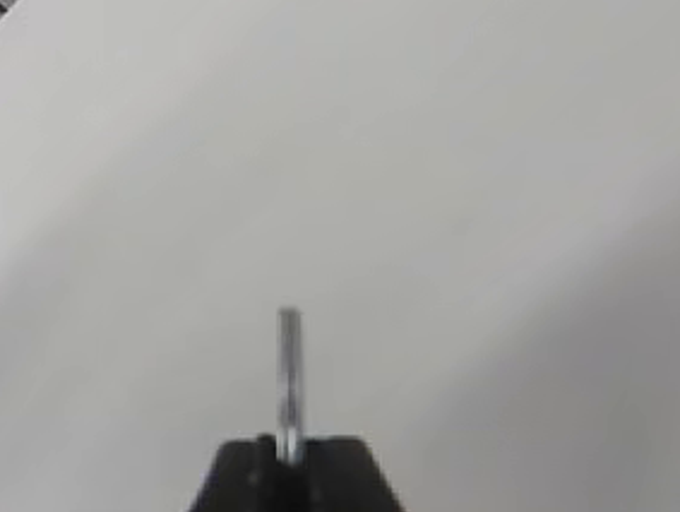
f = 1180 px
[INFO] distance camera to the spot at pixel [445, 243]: 39.5cm
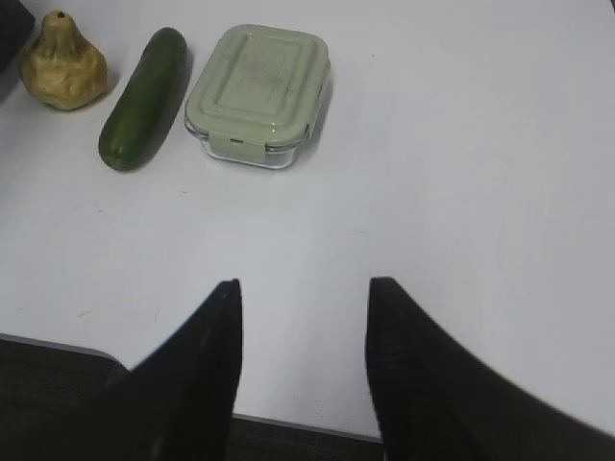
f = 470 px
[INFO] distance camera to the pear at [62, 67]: 41.5cm
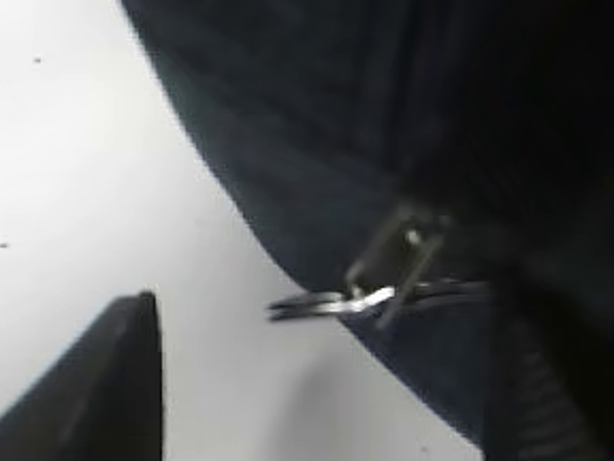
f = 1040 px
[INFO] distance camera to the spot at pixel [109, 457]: 9.5cm
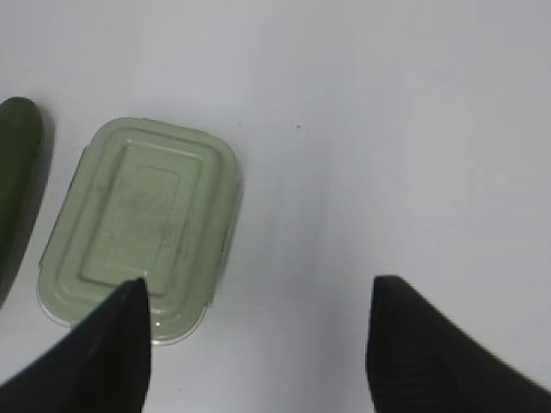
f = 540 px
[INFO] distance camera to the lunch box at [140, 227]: 34.2cm
